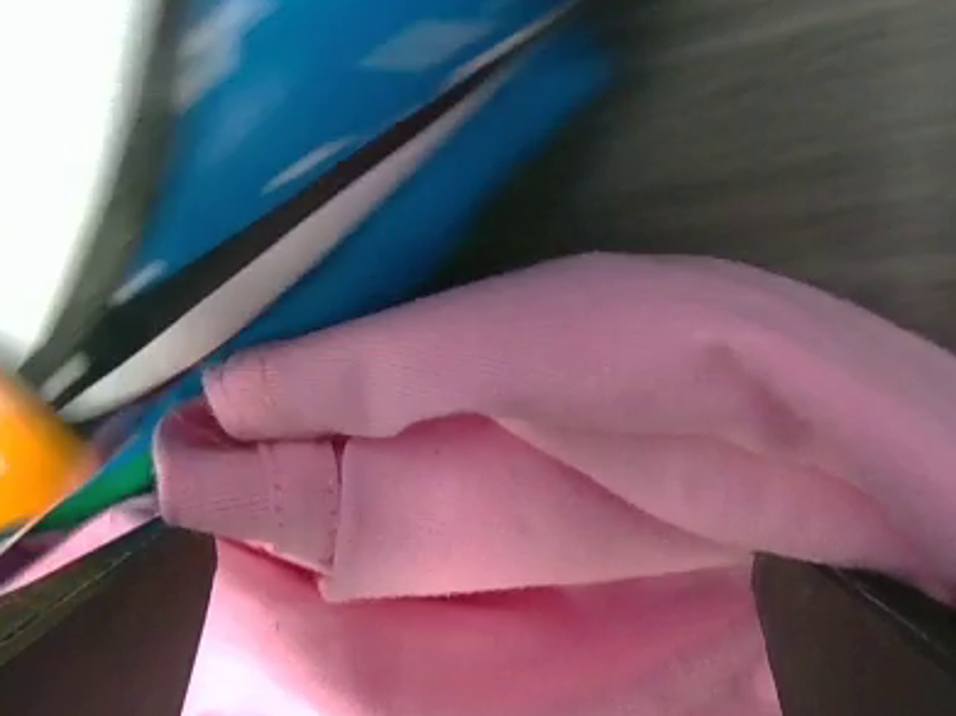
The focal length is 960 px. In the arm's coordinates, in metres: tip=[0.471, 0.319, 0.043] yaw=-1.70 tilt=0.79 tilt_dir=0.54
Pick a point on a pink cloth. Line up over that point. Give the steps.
Pink cloth: pixel (480, 714)
Spot straight below the gripper: (479, 549)
Offset right in the picture ≈ 0.003 m
Offset up in the picture ≈ -0.028 m
Picture right, in the arm's axes = (cos(yaw), sin(yaw)) = (cos(-1.70), sin(-1.70)) = (-0.129, -0.992)
Picture up, in the arm's axes = (-sin(yaw), cos(yaw)) = (0.992, -0.129)
Move = offset right * picture right + offset up * picture up = 0.003 * (-0.129, -0.992) + (-0.028) * (0.992, -0.129) = (-0.028, 0.001) m
Goal = tip + move = (0.471, 0.319) + (-0.028, 0.001) = (0.443, 0.320) m
Distance to move = sqrt((-0.028)^2 + 0.001^2) = 0.028 m
Lined up before moving (within 0.02 m)? 0.028 >= 0.02, so no
